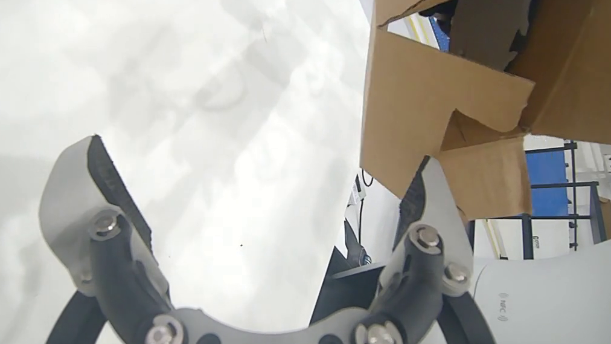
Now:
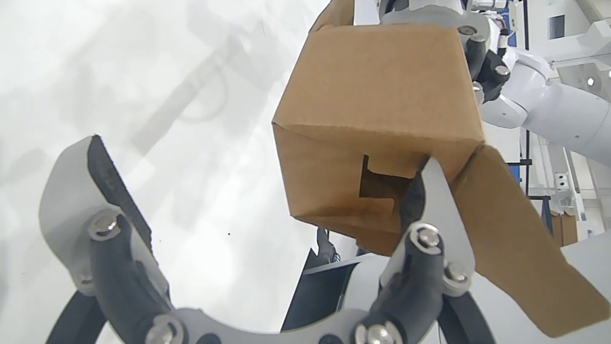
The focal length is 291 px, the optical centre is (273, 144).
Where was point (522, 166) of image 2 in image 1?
[567, 150]
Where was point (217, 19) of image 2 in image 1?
[225, 23]
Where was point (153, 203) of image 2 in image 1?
[173, 209]
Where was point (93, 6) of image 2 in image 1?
[103, 23]
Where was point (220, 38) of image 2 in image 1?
[230, 42]
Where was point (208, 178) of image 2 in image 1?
[228, 181]
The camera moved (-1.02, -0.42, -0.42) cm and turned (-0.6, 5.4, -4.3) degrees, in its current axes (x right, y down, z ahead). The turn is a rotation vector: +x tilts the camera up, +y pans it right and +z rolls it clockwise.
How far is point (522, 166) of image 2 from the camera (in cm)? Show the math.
Same point in image 1: (567, 150)
Lens distortion: too large to triangulate
Estimated depth ≈ 305.3 cm
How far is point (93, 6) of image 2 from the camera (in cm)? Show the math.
Same point in image 1: (103, 23)
Lens distortion: too large to triangulate
Estimated depth ≈ 20.8 cm
